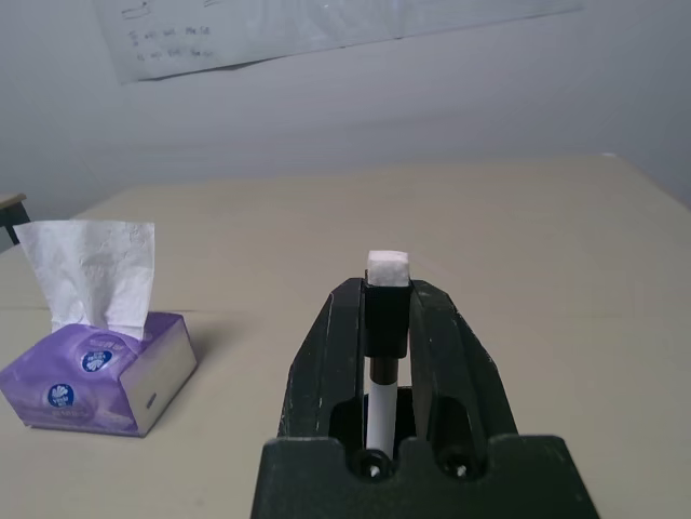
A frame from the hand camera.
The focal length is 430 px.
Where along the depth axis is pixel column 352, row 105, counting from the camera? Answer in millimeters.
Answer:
1328
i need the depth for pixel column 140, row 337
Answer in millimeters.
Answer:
363
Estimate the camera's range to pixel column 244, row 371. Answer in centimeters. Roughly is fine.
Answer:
41
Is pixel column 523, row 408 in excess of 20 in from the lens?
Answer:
No.
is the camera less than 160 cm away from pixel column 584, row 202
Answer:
Yes.
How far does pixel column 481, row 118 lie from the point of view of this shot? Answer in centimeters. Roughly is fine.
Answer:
127
